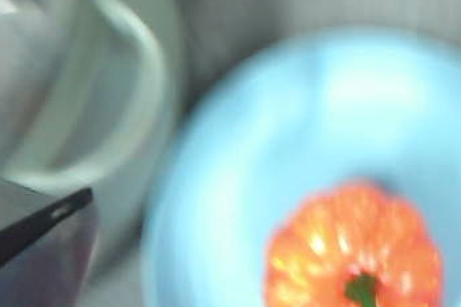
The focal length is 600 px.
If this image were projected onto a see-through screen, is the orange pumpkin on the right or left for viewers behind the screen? Left.
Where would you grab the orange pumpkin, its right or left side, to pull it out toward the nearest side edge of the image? Right.
